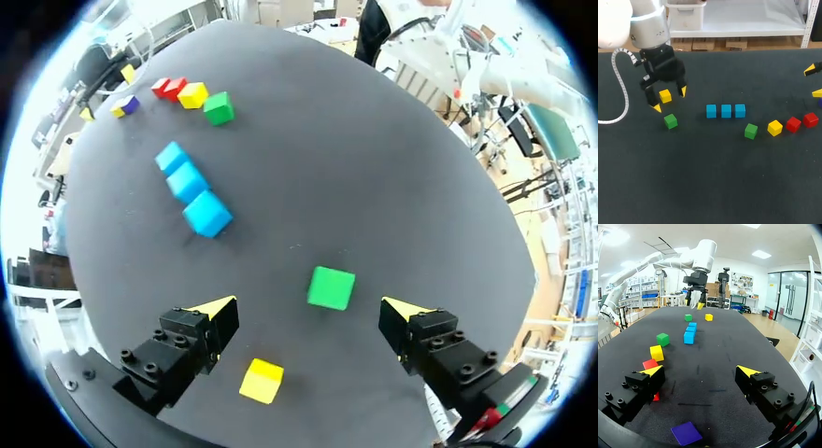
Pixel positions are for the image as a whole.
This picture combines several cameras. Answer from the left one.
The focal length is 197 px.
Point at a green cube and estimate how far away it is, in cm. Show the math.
Pixel: (333, 288)
Endpoints: (310, 283), (351, 293)
Apparent size = sqrt((351 - 310)**2 + (293 - 283)**2) = 42 px
True size ~ 3.4 cm
Distance from the camera = focal length * true size / apparent size = 197 * 3.4 / 42 = 15.9 cm
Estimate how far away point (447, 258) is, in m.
0.187
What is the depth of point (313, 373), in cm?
16.1
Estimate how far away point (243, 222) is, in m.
0.190
